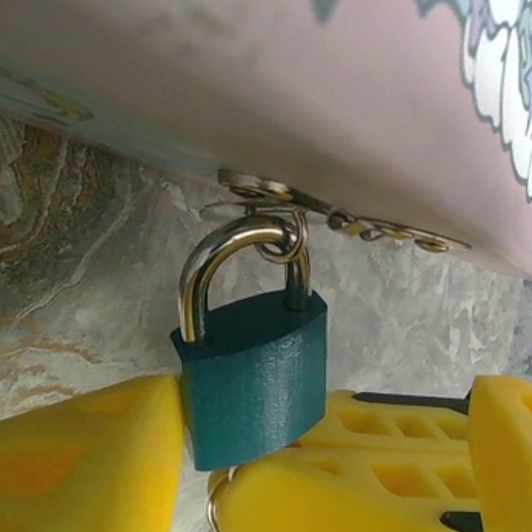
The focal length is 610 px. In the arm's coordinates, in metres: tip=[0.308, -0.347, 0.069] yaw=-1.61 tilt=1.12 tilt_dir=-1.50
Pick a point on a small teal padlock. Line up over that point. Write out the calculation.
Small teal padlock: at (252, 377)
Going straight down, the gripper lands at: (78, 319)
Offset right in the picture ~ -0.005 m, after correcting for the viewing angle (in raw pixels, the point is right of the landing spot)
Offset up in the picture ~ 0.006 m, after correcting for the viewing angle (in raw pixels, the point is below the landing spot)
Picture right, in the arm's axes = (cos(yaw), sin(yaw)) = (cos(-1.61), sin(-1.61)) = (-0.039, -0.999)
Picture up, in the arm's axes = (-sin(yaw), cos(yaw)) = (0.999, -0.039)
Move = offset right * picture right + offset up * picture up = -0.005 * (-0.039, -0.999) + 0.006 * (0.999, -0.039) = (0.006, 0.005) m
Target = tip + move = (0.308, -0.347) + (0.006, 0.005) = (0.314, -0.342) m
Distance to move = sqrt(0.006**2 + 0.005**2) = 0.008 m
Lined up already (within 0.02 m)? 0.008 < 0.02, so yes
